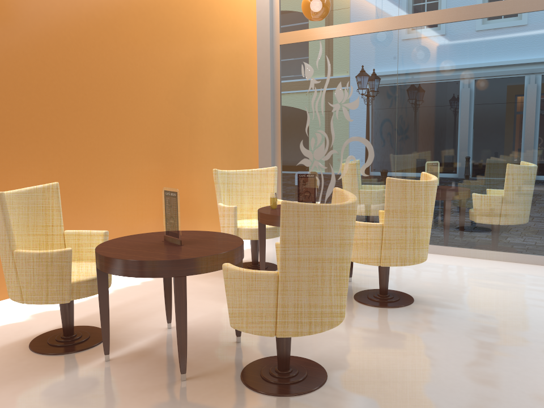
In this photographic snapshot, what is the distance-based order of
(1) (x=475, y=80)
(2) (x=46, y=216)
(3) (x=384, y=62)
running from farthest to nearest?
(3) (x=384, y=62)
(1) (x=475, y=80)
(2) (x=46, y=216)

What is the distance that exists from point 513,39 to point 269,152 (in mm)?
3056

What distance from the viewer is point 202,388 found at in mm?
2634

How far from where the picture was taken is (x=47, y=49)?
4.04 metres

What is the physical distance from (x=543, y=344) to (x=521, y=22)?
10.8 feet

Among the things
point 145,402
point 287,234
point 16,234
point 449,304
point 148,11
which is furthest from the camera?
point 148,11

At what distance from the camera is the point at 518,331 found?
3359 millimetres

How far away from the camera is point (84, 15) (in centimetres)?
431

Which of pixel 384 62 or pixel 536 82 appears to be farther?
pixel 384 62

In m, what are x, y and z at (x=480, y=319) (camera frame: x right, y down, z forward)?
(1.49, 0.83, 3.60)

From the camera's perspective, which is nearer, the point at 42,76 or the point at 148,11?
the point at 42,76

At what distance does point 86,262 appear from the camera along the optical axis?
3492mm

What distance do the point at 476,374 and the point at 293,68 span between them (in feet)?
14.9

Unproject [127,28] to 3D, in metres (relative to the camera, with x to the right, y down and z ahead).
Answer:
(-1.35, -1.64, 4.71)

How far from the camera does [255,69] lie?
6519 mm

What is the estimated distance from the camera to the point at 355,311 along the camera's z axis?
12.4 ft

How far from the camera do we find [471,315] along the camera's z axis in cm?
368

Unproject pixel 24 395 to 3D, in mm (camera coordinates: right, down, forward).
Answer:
(-1274, 985, 2582)

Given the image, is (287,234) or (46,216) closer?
(287,234)

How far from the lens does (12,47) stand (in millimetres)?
3792

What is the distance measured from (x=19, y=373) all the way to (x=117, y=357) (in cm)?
53

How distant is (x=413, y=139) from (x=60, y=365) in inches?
168

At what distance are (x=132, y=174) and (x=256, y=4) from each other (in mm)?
2997
